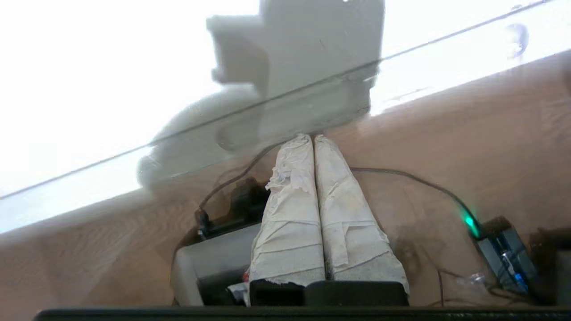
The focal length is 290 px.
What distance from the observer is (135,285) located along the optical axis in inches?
41.72

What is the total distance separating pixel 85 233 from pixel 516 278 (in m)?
1.406

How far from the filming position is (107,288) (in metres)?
1.093

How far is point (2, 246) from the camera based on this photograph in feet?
3.559

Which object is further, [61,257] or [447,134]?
[61,257]

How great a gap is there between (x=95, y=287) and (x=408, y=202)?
3.881 ft

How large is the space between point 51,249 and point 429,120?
133.5cm

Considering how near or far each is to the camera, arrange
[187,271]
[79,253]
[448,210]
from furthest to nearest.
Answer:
[79,253]
[448,210]
[187,271]

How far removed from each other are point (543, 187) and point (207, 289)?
86.0 cm

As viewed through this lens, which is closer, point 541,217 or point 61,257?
point 541,217

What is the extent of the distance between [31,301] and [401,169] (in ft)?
5.131

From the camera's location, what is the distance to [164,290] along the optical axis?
104.6 centimetres

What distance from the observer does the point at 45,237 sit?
1.029 metres

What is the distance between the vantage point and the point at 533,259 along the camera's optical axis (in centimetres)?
82.9

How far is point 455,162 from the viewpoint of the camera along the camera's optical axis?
71.6cm

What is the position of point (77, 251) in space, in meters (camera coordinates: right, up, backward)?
(-0.771, -0.327, -1.036)

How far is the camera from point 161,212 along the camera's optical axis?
902 millimetres

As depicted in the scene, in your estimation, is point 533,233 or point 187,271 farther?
point 533,233

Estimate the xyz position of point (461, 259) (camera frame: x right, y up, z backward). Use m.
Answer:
(0.539, -0.302, -0.889)

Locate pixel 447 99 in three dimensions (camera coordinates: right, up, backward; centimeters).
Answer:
(36.5, 14.5, -65.9)

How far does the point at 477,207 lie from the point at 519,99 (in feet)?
0.967

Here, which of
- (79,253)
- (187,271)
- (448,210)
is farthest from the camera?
(79,253)

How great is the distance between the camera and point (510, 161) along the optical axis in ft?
2.295
